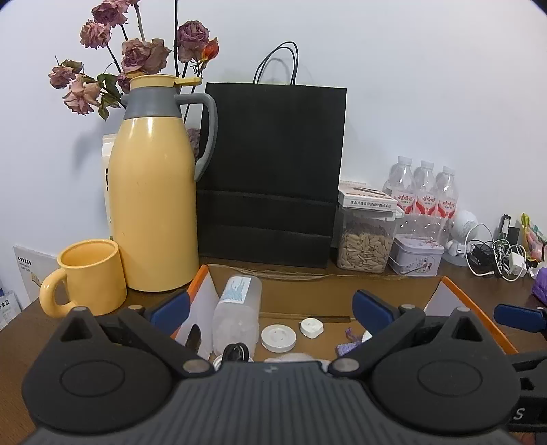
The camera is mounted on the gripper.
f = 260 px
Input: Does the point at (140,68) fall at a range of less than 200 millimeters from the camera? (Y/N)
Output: N
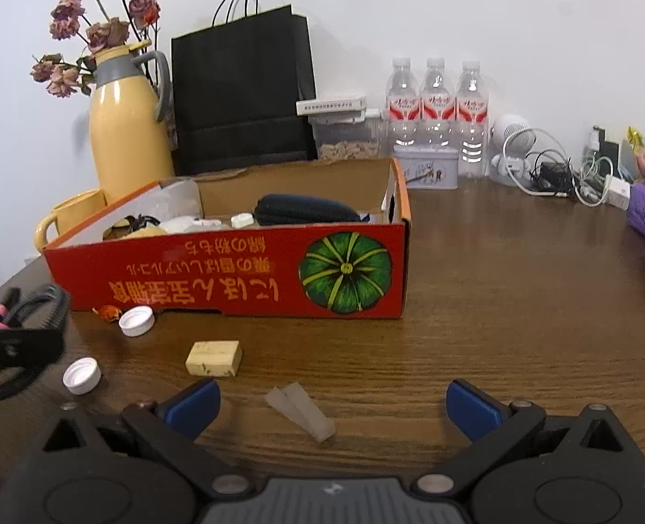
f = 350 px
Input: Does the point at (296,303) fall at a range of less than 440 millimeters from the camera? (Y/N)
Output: Y
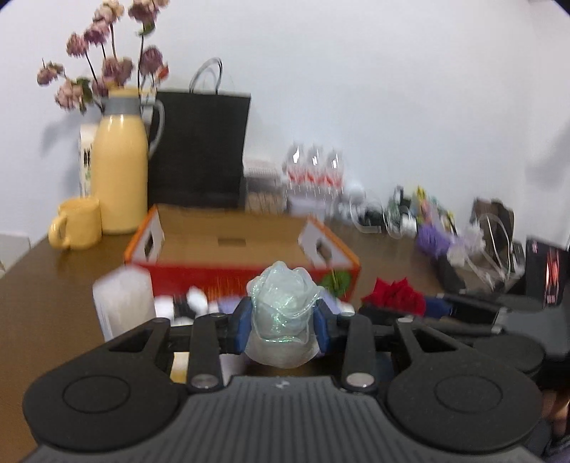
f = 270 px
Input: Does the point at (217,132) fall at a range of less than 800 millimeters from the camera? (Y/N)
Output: Y
